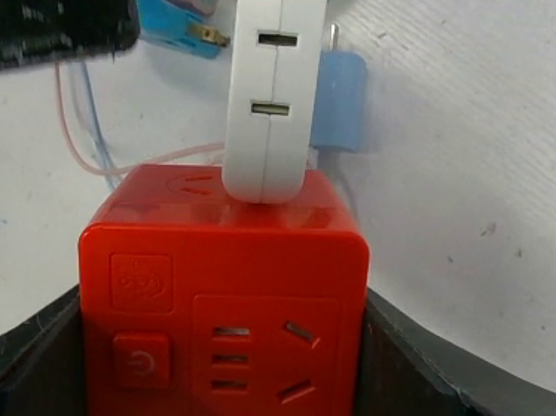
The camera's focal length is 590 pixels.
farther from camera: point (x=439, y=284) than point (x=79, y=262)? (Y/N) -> Y
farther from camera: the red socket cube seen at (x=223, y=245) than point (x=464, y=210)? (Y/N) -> N
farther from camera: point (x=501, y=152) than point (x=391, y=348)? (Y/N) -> Y
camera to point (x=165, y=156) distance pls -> 32.3 cm
